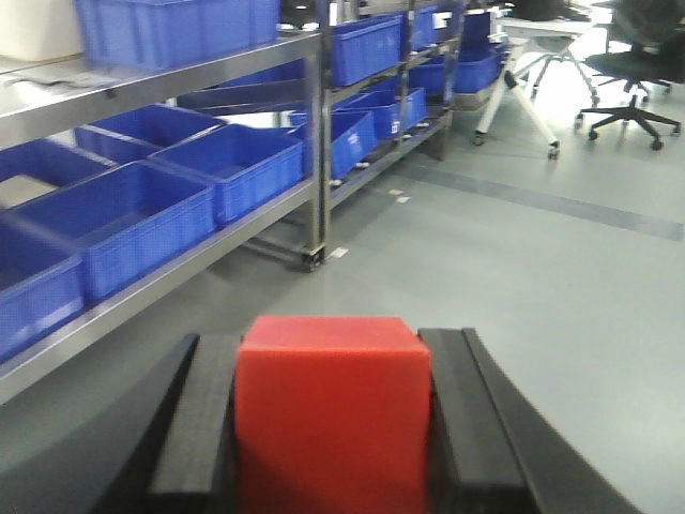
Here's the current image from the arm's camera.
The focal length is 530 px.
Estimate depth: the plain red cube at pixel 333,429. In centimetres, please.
9 cm

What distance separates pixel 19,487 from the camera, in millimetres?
61 mm

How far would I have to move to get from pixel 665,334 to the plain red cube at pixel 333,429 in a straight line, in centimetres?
201 cm

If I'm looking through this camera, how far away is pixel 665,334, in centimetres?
175 cm

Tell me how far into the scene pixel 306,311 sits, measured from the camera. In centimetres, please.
183 cm

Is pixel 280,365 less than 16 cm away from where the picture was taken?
Yes

